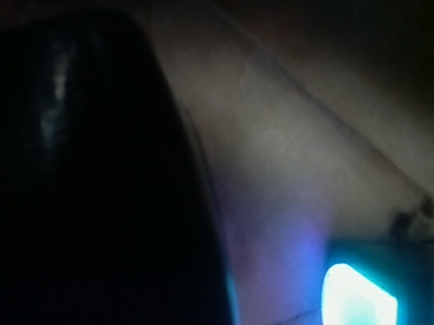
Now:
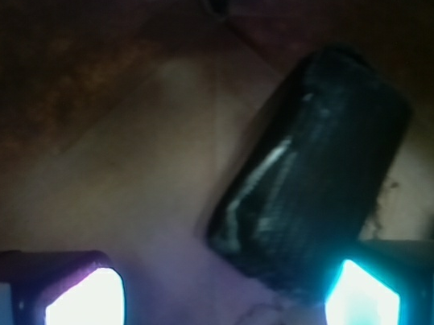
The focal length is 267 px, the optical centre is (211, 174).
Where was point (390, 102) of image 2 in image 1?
moved
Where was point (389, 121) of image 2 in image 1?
moved
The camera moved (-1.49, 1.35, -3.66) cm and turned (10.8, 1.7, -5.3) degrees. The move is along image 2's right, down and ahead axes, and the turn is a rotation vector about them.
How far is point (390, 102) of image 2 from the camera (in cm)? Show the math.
In image 1: it moved, so can't triangulate
Depth ~ 7.6 cm
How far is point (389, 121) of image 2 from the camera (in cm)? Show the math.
In image 1: it moved, so can't triangulate
Depth ~ 7.6 cm
